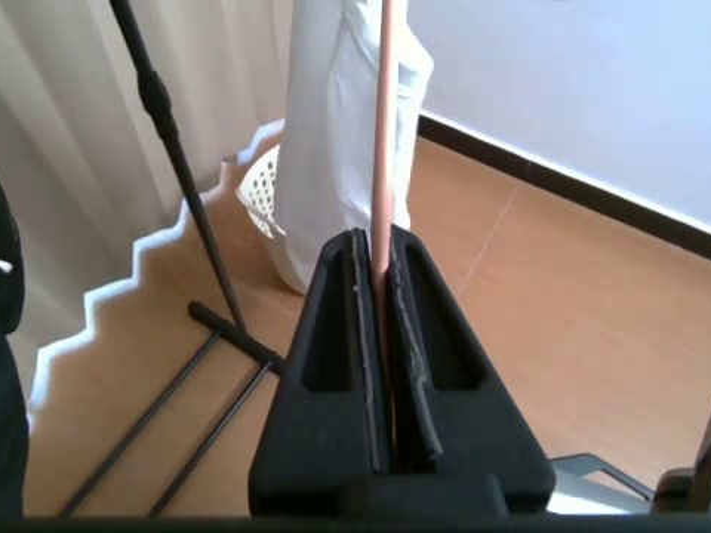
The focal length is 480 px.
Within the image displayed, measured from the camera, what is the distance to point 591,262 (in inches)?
50.37

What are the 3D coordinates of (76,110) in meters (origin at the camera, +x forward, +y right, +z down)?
(0.895, -0.539, -0.302)

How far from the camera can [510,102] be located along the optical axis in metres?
1.280

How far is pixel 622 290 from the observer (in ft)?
4.032

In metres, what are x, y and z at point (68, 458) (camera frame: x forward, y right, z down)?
(1.048, -0.650, 0.436)

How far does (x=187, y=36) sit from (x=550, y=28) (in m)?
0.801

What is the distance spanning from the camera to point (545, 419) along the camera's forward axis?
1052 mm

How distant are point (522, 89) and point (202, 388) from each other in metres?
1.093

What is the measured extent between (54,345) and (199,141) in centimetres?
64.3

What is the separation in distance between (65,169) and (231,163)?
1.659 feet

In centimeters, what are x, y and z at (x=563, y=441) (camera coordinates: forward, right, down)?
(102.1, 43.8, 37.0)

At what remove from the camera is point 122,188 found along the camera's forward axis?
3.624 ft

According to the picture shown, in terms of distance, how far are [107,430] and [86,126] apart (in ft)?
2.231

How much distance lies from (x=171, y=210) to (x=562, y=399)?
1084mm

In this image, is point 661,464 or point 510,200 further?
point 510,200

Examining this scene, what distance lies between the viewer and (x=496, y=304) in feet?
4.020

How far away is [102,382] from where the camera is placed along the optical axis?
114.1cm

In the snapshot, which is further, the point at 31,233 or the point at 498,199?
the point at 498,199

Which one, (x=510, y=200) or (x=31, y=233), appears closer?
(x=31, y=233)

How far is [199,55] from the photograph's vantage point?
1056 mm

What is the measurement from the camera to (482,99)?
4.337ft
